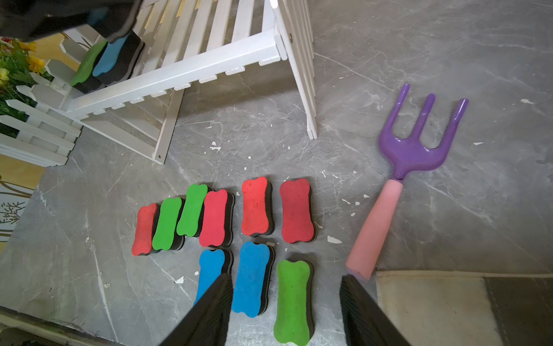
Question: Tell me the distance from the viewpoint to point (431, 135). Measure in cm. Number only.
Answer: 23.3

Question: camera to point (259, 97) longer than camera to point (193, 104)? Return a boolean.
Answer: False

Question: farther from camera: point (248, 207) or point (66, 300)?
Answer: point (66, 300)

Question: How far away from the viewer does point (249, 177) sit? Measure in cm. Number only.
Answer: 29.1

